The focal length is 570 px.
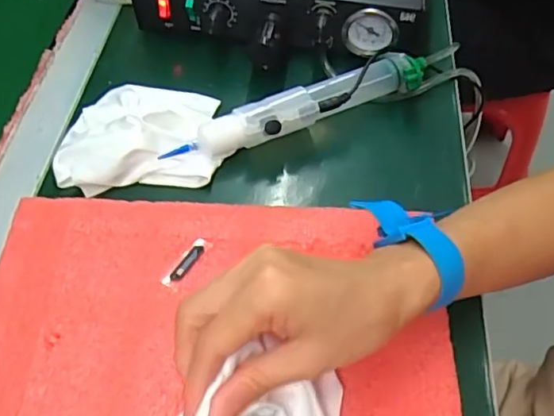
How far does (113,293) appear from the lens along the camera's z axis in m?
0.338

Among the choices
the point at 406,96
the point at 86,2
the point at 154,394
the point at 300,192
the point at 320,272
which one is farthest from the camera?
the point at 86,2

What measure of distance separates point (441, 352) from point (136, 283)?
0.591 feet

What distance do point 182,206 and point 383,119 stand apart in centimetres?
17.1

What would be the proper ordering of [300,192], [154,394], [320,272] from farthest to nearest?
[300,192] > [154,394] > [320,272]

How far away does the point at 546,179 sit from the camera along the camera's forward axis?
0.363 metres

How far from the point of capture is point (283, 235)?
360 millimetres

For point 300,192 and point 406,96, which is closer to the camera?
point 300,192

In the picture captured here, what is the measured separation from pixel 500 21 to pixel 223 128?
525mm

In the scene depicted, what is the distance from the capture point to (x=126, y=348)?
321 millimetres

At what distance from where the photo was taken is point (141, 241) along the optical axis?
0.357 meters

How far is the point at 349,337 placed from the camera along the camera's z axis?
257 millimetres

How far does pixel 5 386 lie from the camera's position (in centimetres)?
30.8

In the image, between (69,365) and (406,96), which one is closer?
(69,365)

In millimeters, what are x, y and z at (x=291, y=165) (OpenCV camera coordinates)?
(12, -33, 431)

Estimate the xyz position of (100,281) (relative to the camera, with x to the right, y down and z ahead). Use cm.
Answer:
(-10.3, 4.2, 34.2)

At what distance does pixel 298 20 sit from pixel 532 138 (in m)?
0.808

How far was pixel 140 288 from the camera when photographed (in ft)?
1.115

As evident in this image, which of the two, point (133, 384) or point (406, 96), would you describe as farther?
point (406, 96)

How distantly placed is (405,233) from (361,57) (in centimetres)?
20.4

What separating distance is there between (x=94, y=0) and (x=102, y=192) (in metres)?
0.207

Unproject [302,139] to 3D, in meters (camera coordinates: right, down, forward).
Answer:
(0.019, -0.052, 0.425)

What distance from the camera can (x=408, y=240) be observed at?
302mm
